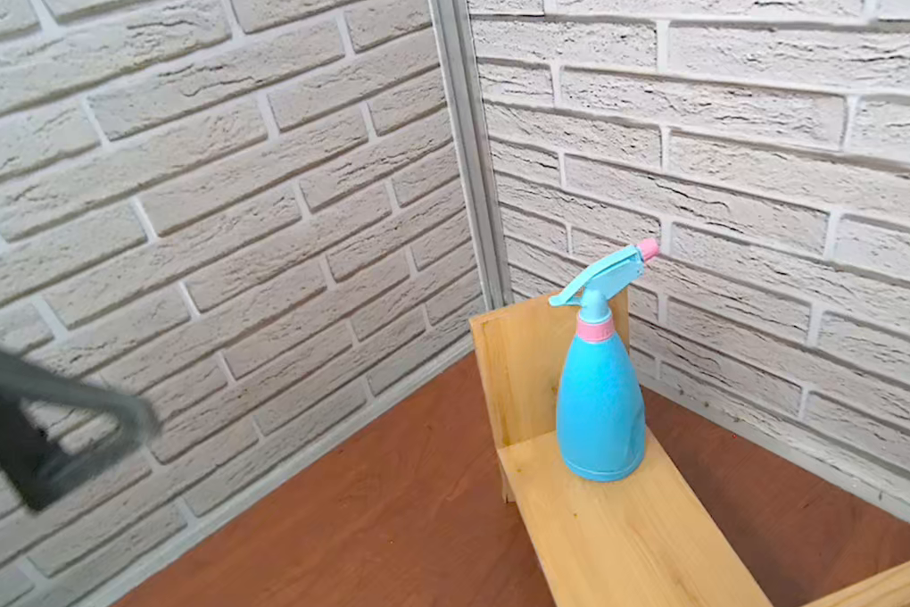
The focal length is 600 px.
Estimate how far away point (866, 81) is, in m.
0.46
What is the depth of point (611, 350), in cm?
51.3
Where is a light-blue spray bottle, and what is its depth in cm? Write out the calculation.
Pixel: (599, 400)
Edge pixels: (589, 479), (605, 257)
Size in pixels = sqrt((605 - 589)^2 + (479 - 257)^2) = 223 px
Real size ≈ 19.9 cm
Distance from the camera = focal length * real size / size in pixels = 600 * 19.9 / 223 = 53.5 cm
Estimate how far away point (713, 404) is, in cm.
74.1
